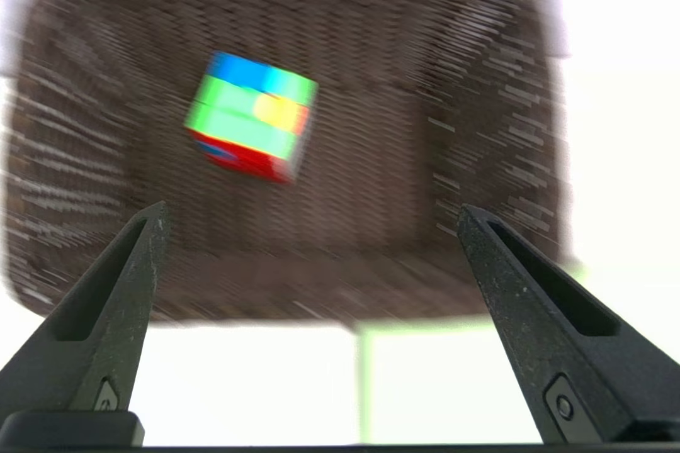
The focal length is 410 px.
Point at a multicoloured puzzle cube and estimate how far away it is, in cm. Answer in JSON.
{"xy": [248, 121], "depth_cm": 25.1}
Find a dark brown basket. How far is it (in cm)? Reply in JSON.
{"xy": [332, 247], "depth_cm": 29.8}
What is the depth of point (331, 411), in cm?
28.7
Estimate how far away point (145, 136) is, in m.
0.320
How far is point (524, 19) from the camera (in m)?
0.222
